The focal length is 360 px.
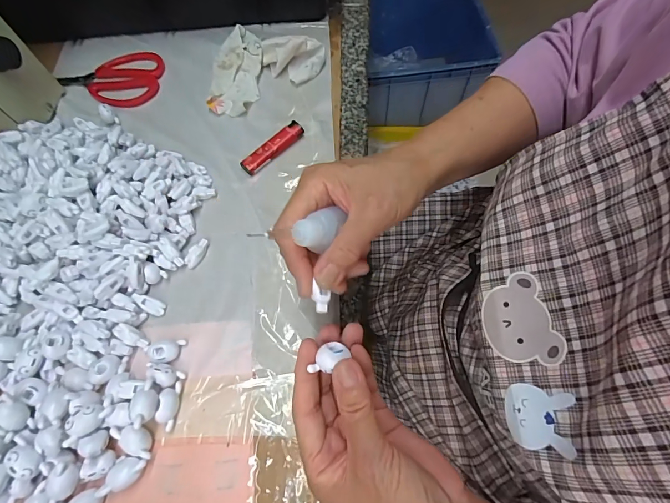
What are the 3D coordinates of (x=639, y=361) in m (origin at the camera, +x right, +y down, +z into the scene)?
(0.122, 0.044, 0.143)

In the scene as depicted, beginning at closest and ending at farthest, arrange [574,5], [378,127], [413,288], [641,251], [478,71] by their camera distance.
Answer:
[641,251] → [413,288] → [478,71] → [378,127] → [574,5]

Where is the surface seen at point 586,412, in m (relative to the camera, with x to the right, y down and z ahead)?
(0.118, 0.076, 0.168)

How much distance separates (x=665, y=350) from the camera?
5.37 inches

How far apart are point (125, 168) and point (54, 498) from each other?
0.862 ft

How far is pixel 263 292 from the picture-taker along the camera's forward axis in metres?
0.316

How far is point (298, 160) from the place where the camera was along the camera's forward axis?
1.220ft

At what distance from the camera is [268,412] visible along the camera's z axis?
10.78 inches

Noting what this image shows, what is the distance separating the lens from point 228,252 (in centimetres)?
33.8

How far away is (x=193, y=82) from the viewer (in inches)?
17.23

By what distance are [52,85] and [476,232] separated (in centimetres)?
53.5

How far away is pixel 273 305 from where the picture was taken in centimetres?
31.0

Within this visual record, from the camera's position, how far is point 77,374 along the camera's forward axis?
285 mm

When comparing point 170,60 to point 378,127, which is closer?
point 170,60

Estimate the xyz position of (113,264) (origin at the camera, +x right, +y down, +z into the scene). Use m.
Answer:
(-0.188, 0.011, 0.304)

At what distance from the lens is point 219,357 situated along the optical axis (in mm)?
294

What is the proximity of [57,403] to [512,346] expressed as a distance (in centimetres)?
31.1

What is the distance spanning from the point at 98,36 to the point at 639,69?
23.91 inches

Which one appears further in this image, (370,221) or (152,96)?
(152,96)

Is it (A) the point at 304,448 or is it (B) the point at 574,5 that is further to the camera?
(B) the point at 574,5

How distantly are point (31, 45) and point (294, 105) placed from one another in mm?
397

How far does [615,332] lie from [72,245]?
0.379 metres

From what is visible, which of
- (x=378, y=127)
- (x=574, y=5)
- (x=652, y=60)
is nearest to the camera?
(x=652, y=60)
